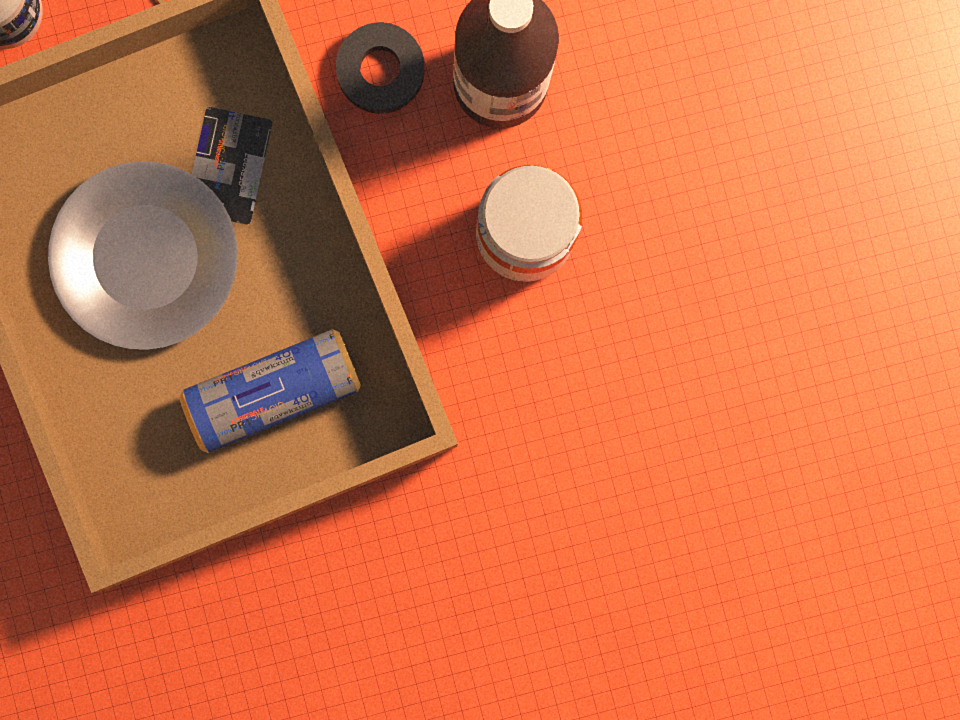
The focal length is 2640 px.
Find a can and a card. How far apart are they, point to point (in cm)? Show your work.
Can: pixel (269, 391), depth ≈ 203.5 cm
Card: pixel (232, 159), depth ≈ 209.9 cm
Gap in the image plane ≈ 18.7 cm
Depth gap = 209.9 − 203.5 = 6.4 cm
Total distance = √(gap in the image plane² + depth gap²) = √(18.7² + 6.4²) = 19.8 cm
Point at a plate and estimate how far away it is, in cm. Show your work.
Position in the image: (142, 255)
Edges: (76, 322), (209, 188)
Span in pixels = √((209 − 76)² + (322 − 188)²) = 189 px
Real span ≈ 14.8 cm
Depth = focal length × real span ÷ span in pixels = 2640 × 14.8 ÷ 189 = 206.7 cm
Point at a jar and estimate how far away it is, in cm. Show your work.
Position in the image: (528, 222)
Edges: (481, 200), (573, 246)
Span in pixels = √((573 − 481)² + (246 − 200)²) = 103 px
Real span ≈ 7.7 cm
Depth = focal length × real span ÷ span in pixels = 2640 × 7.7 ÷ 103 = 197.4 cm
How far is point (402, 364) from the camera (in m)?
2.09
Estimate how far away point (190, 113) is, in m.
2.10
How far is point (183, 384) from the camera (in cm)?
208.7
